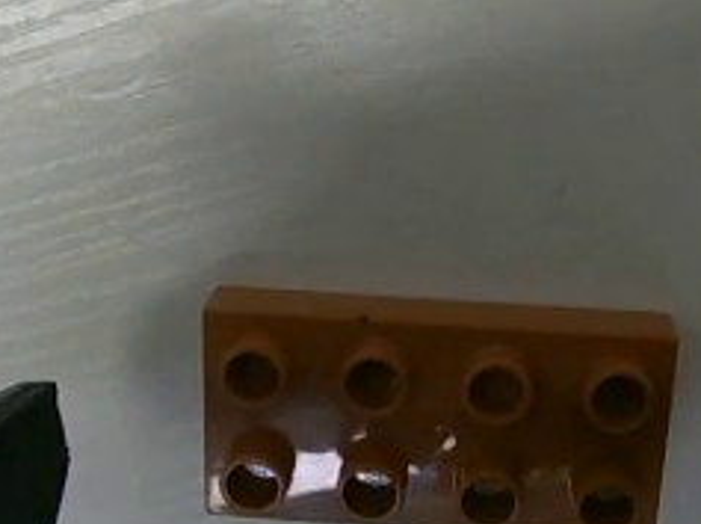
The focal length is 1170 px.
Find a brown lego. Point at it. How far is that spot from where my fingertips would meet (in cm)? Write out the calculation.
Where the fingertips would meet: at (391, 419), depth ≈ 14.9 cm
Brown lego: at (415, 412), depth ≈ 15.8 cm
Ahead = object depth - fingertip depth = 15.8 - 14.9 = 0.9 cm
Right of the fingertips ≈ 0.3 cm
Down from the fingertips ≈ 0.0 cm
Total distance = √(ahead² + right² + down²) = √(0.9² + 0.3² + 0.0²) = 0.9 cm
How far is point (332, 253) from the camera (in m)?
0.16
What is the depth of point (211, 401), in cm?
16.0
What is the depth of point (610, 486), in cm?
15.7
